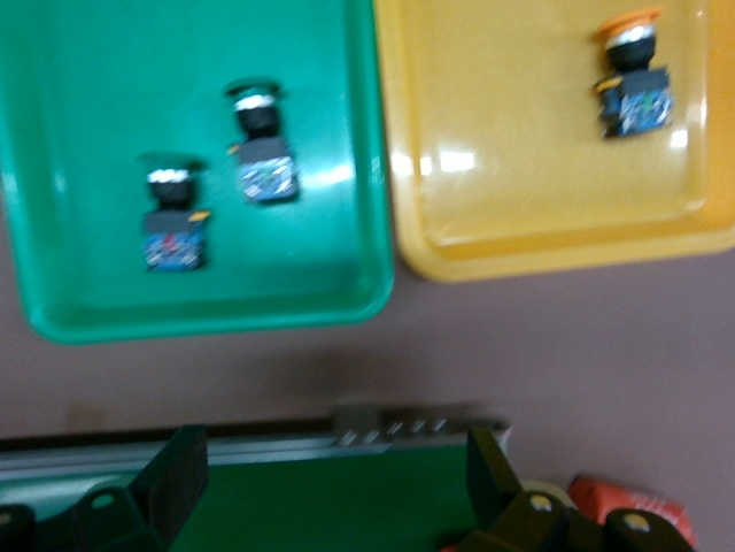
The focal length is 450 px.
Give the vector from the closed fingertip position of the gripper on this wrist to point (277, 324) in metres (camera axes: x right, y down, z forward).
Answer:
(-0.054, -0.027, 0.148)

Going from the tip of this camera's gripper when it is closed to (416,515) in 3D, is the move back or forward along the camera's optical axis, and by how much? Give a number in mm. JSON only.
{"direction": "forward", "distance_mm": 123}

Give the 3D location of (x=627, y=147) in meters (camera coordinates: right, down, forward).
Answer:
(0.194, -0.098, 0.332)

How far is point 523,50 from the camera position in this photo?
1.043 feet

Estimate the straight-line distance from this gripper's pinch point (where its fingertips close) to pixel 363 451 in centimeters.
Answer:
12.8

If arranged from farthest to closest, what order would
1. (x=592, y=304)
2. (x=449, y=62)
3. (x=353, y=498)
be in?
(x=592, y=304), (x=449, y=62), (x=353, y=498)

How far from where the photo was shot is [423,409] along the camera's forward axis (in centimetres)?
34.8

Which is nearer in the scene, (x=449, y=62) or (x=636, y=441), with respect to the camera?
(x=449, y=62)

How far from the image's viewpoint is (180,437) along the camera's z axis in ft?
0.450

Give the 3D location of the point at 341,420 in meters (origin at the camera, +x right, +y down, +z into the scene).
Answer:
(-0.021, 0.103, 0.322)

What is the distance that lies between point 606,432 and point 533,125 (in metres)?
0.251

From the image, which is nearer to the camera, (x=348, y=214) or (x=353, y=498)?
(x=353, y=498)

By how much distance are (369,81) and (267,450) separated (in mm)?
253

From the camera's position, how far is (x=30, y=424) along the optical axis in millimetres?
334

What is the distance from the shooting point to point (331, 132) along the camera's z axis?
319 mm

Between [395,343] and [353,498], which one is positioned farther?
[395,343]

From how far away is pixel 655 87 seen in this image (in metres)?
0.299

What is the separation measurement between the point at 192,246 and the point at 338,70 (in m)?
0.160

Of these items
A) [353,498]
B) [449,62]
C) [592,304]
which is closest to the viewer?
[353,498]

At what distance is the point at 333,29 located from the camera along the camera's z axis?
0.309m

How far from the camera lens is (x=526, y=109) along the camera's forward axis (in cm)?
32.3

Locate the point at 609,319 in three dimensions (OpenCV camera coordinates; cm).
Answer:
(18.7, 3.2, 34.6)

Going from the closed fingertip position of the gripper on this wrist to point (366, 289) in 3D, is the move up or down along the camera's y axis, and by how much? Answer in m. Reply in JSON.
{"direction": "up", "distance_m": 0.052}

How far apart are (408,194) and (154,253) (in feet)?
0.576

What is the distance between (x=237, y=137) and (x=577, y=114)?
249 mm

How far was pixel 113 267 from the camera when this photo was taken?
0.324 meters

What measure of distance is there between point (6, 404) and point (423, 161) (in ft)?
1.182
